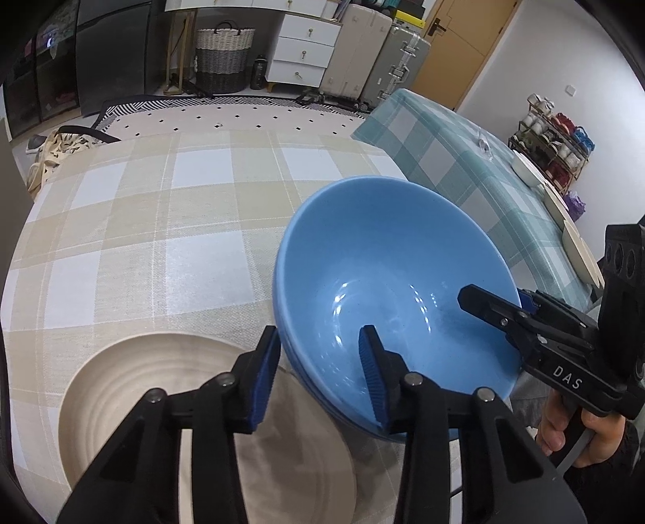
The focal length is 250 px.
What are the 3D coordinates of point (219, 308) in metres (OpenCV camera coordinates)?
(-0.082, 0.034, 0.187)

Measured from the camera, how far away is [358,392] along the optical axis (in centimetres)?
13.9

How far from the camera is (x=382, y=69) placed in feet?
3.991

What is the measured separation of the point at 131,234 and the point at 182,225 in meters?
0.058

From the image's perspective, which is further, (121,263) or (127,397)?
(121,263)

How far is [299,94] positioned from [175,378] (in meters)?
1.674

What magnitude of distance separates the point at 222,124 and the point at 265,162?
0.898m

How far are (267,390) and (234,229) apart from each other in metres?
0.180

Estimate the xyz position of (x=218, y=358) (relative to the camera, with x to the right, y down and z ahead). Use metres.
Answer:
(-0.065, 0.058, 0.141)

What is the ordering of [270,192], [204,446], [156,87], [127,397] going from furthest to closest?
[156,87] → [270,192] → [127,397] → [204,446]

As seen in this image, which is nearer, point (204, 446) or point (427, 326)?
point (204, 446)

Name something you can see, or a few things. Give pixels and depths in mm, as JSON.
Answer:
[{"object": "cream plate", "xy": [133, 387], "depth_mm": 122}, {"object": "blue bowl", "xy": [386, 282], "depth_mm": 200}]

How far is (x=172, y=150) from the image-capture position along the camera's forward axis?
0.881ft

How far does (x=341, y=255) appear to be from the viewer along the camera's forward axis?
0.180 meters

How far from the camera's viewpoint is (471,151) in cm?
37.6

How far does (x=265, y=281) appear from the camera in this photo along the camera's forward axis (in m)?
0.212

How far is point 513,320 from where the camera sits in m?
0.114

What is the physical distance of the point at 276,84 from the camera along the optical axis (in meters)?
1.264
